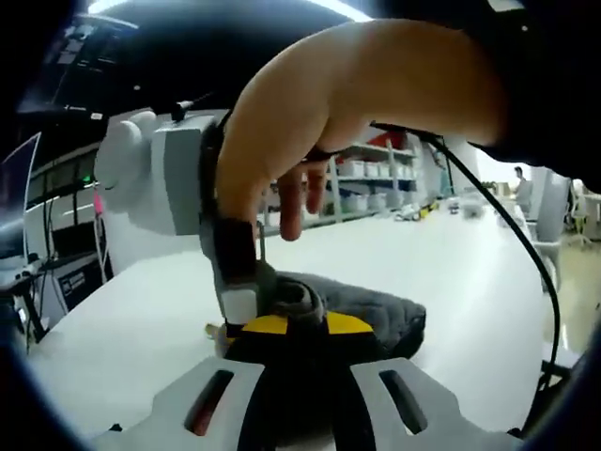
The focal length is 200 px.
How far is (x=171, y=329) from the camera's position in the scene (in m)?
0.223

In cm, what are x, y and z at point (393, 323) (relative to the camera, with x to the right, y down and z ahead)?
(8.1, 8.9, 15.0)

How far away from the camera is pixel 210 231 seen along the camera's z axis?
0.353 feet

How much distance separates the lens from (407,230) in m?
0.784

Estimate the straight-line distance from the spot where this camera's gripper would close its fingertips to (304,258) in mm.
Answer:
467

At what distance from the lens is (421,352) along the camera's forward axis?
0.142 metres

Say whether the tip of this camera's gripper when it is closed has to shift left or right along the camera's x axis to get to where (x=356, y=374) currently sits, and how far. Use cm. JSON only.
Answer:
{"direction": "right", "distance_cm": 2.2}

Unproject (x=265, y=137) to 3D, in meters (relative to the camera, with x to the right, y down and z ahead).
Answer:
(-0.017, -0.039, 0.082)

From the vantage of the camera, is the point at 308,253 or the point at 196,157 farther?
the point at 308,253

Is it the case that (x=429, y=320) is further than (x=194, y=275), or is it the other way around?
(x=194, y=275)

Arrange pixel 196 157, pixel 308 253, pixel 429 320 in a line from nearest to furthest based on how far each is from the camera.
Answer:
1. pixel 196 157
2. pixel 429 320
3. pixel 308 253

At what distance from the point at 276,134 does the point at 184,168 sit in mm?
56

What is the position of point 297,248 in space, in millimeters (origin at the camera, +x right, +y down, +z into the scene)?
(-25, 90, 747)

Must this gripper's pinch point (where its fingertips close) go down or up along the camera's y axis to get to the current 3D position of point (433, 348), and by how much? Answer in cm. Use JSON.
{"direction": "down", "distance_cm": 7.5}

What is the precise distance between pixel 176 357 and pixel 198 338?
0.048 meters

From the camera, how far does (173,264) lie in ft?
2.197

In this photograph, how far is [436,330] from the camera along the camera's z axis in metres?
0.166

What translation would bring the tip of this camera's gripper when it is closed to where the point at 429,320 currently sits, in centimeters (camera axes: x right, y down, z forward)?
(15.7, 6.8, 6.3)

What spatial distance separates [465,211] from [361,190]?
3.441 m

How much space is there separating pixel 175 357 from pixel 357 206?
3541 mm

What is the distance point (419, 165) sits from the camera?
475.0 cm

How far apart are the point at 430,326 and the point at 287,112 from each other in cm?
25.0

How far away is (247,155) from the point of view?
8.9 centimetres

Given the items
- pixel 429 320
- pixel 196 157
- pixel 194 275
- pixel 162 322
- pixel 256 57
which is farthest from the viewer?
pixel 256 57

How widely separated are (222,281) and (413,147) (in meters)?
5.730

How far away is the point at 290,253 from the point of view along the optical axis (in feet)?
2.222

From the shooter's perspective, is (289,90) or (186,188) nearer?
(289,90)
